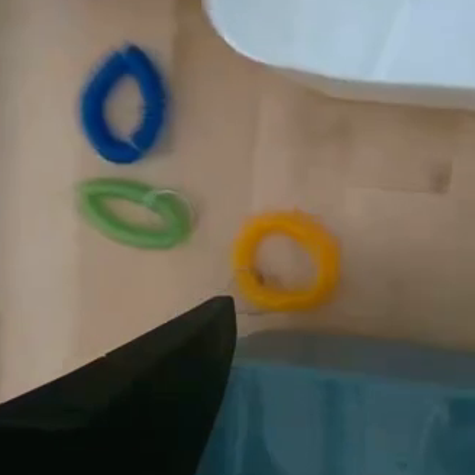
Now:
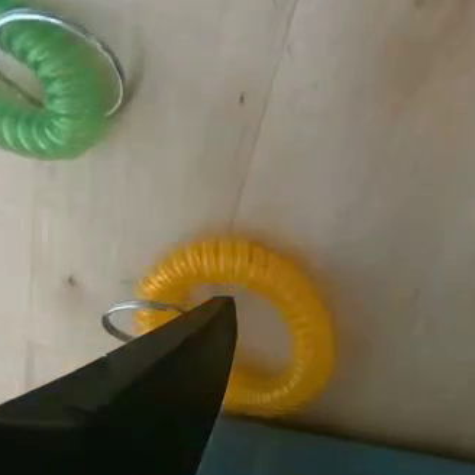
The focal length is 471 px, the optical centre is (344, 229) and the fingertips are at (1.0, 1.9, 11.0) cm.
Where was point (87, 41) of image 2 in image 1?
[179, 196]
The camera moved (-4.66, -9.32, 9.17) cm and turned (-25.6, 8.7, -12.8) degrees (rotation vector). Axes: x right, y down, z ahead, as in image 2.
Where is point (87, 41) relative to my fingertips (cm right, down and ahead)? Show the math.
In image 1: (179, 196)
Lens distortion: small
Without the rotation = (179, 196) rotated by (25.6, -8.7, 12.8) degrees = (97, -108)
Shift in y = -108 - 41 = -149 px
Pixels from centre = -108 - 229 = -337 px
Depth = (focal length * move down - pixels from centre * move ahead) / shift = (471 * (-9.32) - (-337) * 9.17) / (-149) = (-4389.72 - (-3090.29)) / (-149) = -1299.43 / (-149) = 8.7 cm
Right of the camera = (x - centre x) * depth / focal length = (87 - 344) * 8.7 / 471 = -4.7 cm
Down from the camera = (y - centre y) * depth / focal length = (41 - 229) * 8.7 / 471 = -3.5 cm
Offset = (right, down, depth) - fingertips = (-4.7, -3.5, 8.7) - (1.0, 1.9, 11.0) = (-5.7, -5.4, -2.3) cm
Between the fingers? no
